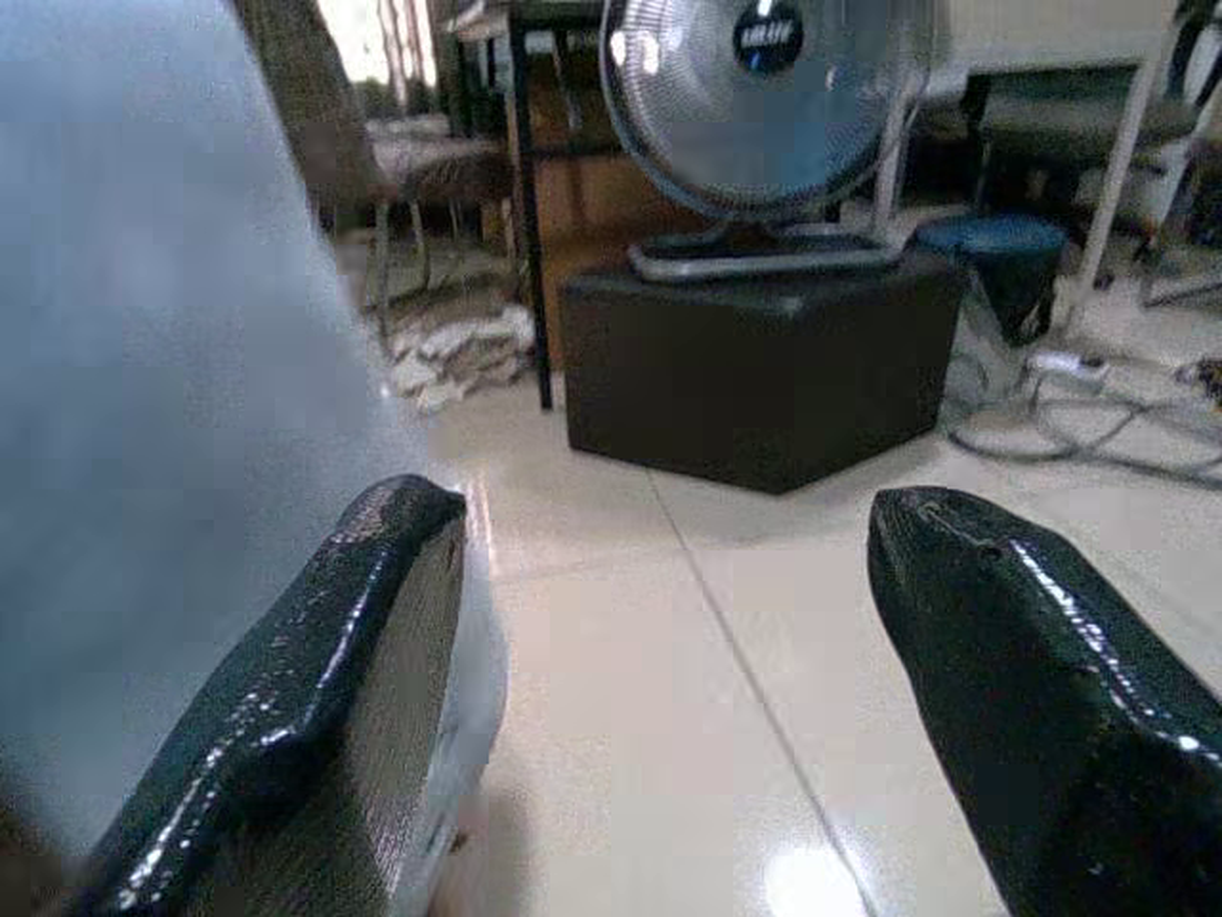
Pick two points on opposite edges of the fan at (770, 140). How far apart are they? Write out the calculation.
Real span ≈ 36.0 cm
Edge pixels: (621, 140), (900, 140)
Span in the image = 900 − 621 = 279 px
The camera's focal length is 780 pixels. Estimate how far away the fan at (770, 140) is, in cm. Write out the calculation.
Distance from the camera = focal length × real span / span in the image = 780 × 36.0 / 279 = 100.6 cm
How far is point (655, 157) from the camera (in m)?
1.019
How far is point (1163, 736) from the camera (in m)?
0.057
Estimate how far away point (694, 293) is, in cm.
100.2
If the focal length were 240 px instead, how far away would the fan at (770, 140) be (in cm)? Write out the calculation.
Distance from the camera = focal length × real span / span in the image = 240 × 36.0 / 279 = 31.0 cm
